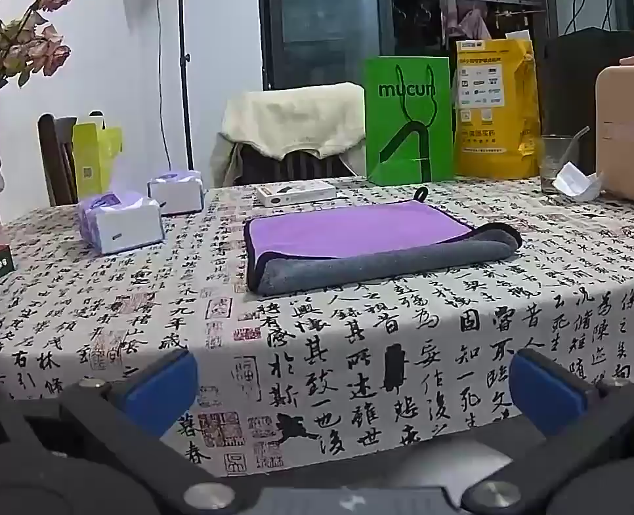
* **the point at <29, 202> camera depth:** 40.6 inches
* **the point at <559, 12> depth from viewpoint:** 92.8 inches
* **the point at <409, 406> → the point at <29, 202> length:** 40.5 inches
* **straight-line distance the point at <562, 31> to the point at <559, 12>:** 4.5 inches
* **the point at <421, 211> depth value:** 27.9 inches
